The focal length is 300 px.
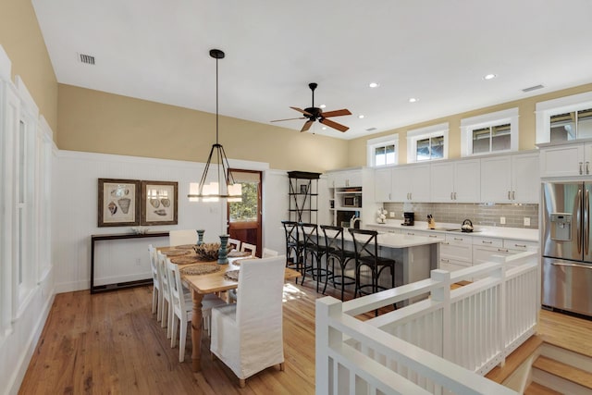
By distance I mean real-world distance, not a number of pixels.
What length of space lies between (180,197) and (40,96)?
254 centimetres

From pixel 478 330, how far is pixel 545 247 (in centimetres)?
224

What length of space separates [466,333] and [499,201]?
11.3 feet

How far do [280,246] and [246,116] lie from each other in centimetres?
284

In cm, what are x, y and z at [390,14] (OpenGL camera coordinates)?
(84, 163, -263)

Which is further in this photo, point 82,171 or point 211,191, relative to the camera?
point 82,171

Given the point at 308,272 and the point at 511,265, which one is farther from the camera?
the point at 308,272

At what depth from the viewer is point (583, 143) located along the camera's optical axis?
3445 mm

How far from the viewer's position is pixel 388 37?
118 inches

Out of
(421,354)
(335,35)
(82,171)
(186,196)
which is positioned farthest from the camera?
(186,196)

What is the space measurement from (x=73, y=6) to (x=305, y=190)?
5068 millimetres

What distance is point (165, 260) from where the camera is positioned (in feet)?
9.43

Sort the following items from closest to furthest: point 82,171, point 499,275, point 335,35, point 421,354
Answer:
point 421,354, point 499,275, point 335,35, point 82,171

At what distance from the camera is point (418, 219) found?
6.12 meters

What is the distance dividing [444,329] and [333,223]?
5.47m

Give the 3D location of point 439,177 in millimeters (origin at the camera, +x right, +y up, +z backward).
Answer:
(2683, 380, -5512)

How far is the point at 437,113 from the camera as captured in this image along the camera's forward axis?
547 cm

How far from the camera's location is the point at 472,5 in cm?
248

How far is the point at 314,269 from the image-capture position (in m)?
4.92

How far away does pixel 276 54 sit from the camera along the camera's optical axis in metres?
3.35

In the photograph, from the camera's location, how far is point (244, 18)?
8.93 ft

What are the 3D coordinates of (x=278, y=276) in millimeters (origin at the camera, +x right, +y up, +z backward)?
(-140, -644, -2418)

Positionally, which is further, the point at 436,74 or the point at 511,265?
the point at 436,74
